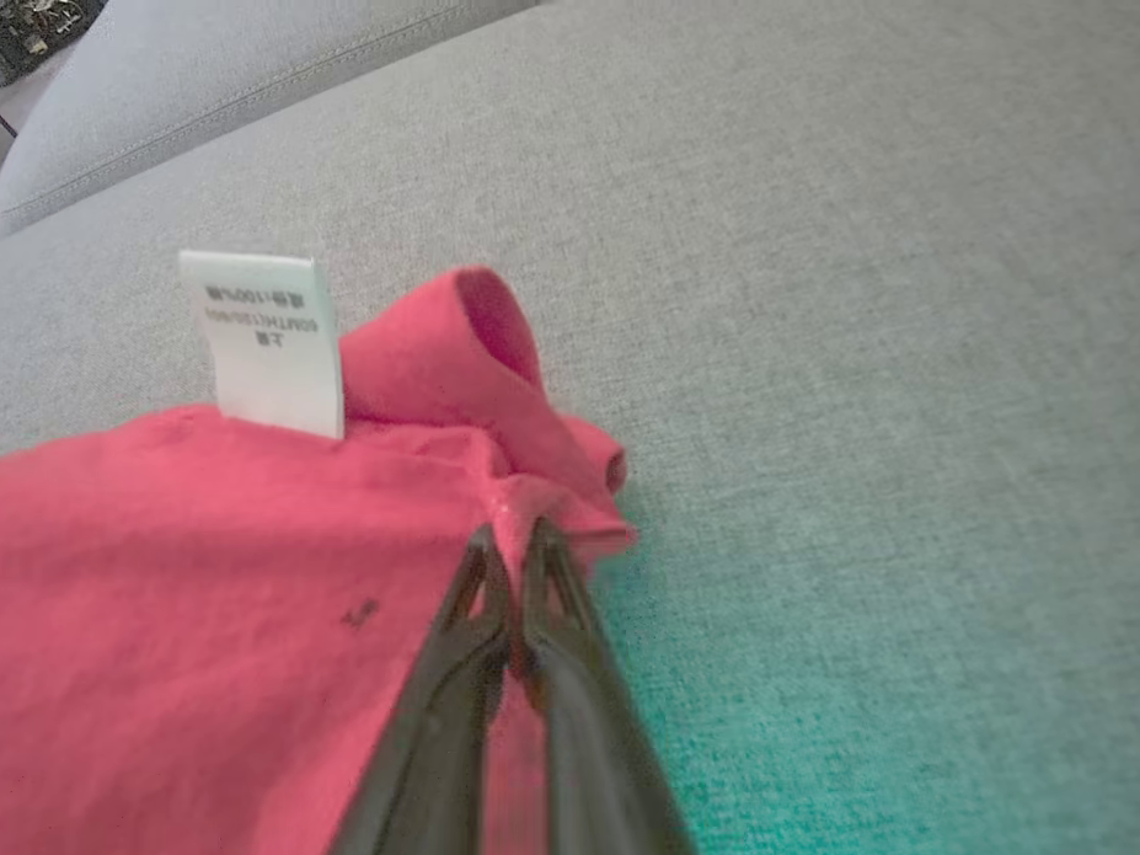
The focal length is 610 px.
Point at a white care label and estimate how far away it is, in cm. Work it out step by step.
Pixel: (263, 338)
Edge pixels: (258, 254), (264, 423)
Size in pixels = √((264 - 258)² + (423 - 254)²) = 169 px
Physical size ≈ 3.1 cm
Depth = focal length × physical size / size in pixels = 610 × 3.1 / 169 = 11.2 cm
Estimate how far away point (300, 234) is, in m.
0.22
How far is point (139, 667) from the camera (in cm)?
10.2
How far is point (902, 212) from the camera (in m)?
0.15
